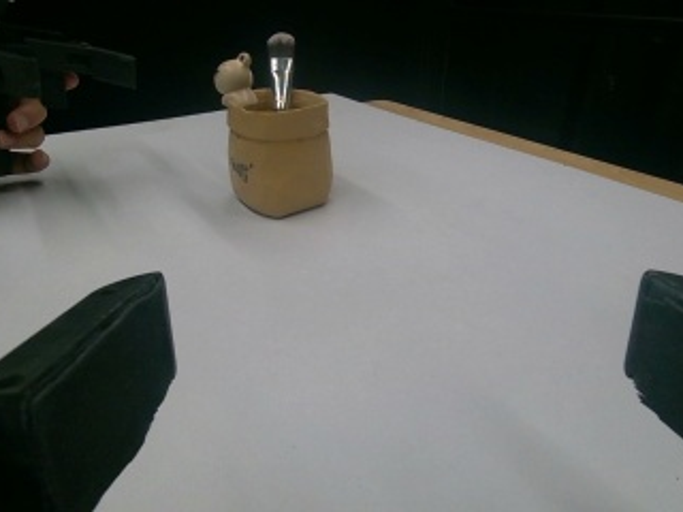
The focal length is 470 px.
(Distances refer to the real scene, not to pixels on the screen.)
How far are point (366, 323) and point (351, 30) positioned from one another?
1.243m

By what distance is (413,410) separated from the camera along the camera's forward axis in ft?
0.615

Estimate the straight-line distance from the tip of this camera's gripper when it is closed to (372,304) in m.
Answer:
0.141

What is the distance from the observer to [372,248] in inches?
11.97

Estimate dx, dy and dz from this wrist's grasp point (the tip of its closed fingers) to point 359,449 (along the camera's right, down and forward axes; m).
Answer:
(-0.005, 0.065, 0.060)

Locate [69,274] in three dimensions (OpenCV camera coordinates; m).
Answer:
(-0.163, 0.011, 0.282)

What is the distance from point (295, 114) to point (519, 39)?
1337 millimetres

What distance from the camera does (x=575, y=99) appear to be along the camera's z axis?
141.1 cm

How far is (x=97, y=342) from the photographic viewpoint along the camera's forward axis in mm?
61

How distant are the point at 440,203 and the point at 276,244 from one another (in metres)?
0.135

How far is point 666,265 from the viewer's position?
0.278 m

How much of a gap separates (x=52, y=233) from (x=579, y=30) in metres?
1.265

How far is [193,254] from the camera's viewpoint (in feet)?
0.984

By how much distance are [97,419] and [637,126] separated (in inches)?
68.86

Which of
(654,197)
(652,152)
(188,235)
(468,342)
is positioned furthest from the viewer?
(652,152)

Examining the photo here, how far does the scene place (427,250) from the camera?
301mm

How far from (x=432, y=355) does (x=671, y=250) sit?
19.7 centimetres

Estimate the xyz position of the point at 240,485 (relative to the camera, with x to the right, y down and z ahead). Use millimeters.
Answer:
(-35, 79, 161)

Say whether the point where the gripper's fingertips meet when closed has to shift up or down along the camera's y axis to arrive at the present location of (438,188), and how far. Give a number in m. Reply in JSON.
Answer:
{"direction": "up", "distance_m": 0.063}

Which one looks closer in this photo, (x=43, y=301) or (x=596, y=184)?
(x=43, y=301)

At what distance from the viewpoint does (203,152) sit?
1.567 feet

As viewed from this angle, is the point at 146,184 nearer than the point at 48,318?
No

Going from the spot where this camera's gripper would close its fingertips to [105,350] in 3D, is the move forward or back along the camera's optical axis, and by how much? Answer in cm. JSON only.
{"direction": "back", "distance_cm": 4.9}

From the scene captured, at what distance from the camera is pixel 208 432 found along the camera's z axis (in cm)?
18.0

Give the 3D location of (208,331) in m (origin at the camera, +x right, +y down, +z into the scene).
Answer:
(-0.066, 0.038, 0.234)

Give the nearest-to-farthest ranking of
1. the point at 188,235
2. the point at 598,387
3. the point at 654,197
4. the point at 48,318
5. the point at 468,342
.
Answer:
the point at 598,387 → the point at 468,342 → the point at 48,318 → the point at 188,235 → the point at 654,197

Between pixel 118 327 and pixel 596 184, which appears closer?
pixel 118 327
